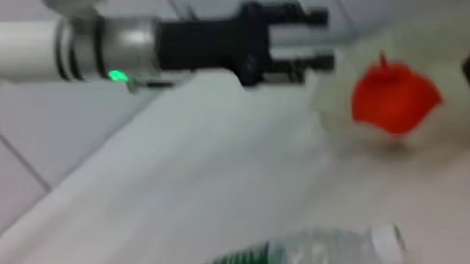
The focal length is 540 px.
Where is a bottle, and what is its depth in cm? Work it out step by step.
Location: (309, 256)
Opposite edges: (235, 251), (405, 251)
Apparent size = 405 - 235 = 170 px
Physical size ~ 13.6 cm
Depth = focal length * physical size / apparent size = 540 * 13.6 / 170 = 43.2 cm
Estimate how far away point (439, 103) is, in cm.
52.4
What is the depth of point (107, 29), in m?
0.474
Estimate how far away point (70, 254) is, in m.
0.726
